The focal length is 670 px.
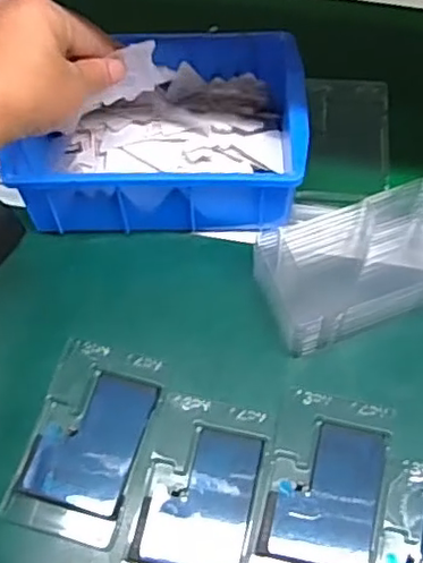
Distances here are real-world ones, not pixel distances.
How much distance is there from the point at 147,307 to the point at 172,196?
7.8 cm

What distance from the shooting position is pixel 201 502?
15.98 inches

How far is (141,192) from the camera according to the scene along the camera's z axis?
18.40 inches

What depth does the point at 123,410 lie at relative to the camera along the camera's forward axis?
17.04 inches

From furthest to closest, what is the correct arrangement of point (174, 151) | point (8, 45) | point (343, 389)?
1. point (174, 151)
2. point (343, 389)
3. point (8, 45)

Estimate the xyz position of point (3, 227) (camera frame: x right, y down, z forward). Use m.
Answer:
(-0.123, -0.030, 0.414)

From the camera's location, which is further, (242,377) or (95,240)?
(95,240)

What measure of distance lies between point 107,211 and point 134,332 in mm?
85

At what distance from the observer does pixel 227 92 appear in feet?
1.692

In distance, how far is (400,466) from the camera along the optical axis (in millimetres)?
406

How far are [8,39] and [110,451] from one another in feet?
0.794

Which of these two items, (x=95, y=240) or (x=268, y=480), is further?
(x=95, y=240)

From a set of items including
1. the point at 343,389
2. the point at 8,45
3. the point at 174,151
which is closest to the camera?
the point at 8,45

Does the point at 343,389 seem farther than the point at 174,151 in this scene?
No

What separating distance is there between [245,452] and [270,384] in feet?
0.158

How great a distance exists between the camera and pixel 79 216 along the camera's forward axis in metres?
0.478

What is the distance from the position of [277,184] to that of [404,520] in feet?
0.756

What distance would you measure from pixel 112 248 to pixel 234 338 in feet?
0.378

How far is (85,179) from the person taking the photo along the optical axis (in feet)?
1.520

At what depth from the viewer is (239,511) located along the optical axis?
40.2cm

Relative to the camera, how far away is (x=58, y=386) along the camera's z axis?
442 mm

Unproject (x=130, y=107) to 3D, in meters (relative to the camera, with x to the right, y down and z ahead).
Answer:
(-0.059, -0.126, 0.525)

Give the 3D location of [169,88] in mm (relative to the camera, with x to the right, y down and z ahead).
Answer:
(-31, -144, 544)
